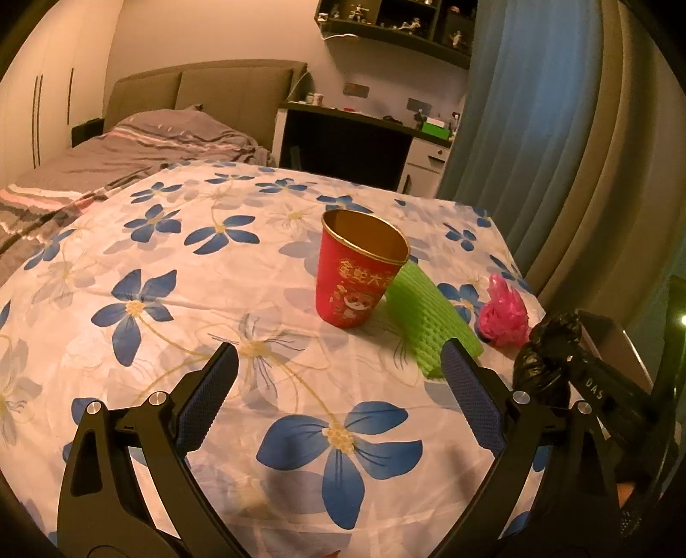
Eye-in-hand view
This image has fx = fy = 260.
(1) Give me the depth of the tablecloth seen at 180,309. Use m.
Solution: 0.20 meters
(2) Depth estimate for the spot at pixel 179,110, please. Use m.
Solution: 1.30 meters
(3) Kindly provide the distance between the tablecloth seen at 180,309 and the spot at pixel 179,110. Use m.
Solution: 1.88 meters
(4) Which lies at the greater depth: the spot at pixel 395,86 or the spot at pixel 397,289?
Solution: The spot at pixel 395,86
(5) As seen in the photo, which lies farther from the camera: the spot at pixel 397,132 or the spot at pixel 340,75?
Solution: The spot at pixel 340,75
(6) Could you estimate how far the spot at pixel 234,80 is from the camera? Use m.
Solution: 1.27 meters
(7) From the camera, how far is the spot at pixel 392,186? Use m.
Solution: 1.39 meters
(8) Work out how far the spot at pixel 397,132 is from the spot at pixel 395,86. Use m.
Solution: 0.61 meters
